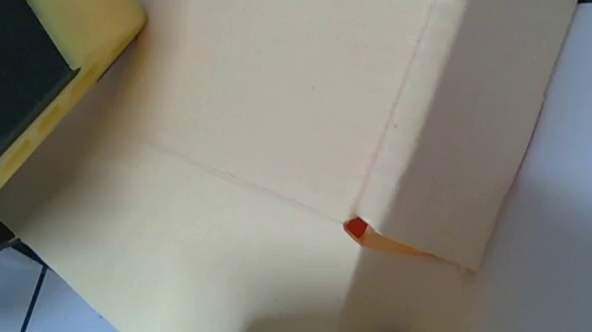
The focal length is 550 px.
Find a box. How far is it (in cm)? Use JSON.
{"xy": [317, 4], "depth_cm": 10.2}
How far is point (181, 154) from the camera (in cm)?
11.6
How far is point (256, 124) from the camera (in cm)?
10.4
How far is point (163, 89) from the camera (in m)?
0.127
